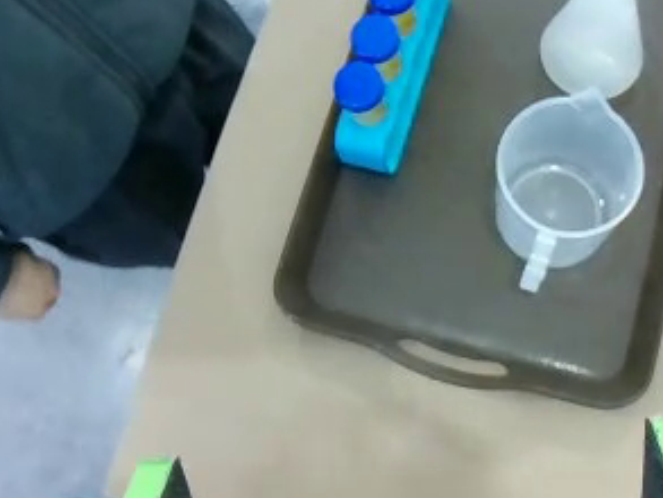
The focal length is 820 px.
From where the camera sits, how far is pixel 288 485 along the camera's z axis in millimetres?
606

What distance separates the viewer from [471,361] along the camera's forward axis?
0.60 meters

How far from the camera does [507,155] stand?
1.764 ft

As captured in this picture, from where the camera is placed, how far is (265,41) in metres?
0.70

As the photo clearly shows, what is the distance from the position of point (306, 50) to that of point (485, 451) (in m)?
0.36

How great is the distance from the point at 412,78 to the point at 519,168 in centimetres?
10.9

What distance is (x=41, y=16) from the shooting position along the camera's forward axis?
571 millimetres

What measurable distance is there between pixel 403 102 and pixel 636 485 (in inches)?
13.39

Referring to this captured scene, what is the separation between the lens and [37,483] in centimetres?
160.4

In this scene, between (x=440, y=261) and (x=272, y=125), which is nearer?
(x=440, y=261)

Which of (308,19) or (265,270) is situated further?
(308,19)

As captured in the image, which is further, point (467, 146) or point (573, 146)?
point (467, 146)

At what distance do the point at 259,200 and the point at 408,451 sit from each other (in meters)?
0.23

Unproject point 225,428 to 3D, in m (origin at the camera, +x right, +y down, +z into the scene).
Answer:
(-0.082, 0.139, 0.623)

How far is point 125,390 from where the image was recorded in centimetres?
162.8

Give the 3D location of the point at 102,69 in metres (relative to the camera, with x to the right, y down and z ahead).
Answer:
(-0.187, -0.146, 0.643)

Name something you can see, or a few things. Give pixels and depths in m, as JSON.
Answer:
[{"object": "blue rack", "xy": [397, 91], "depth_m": 0.605}]

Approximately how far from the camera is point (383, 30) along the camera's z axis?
0.59 metres
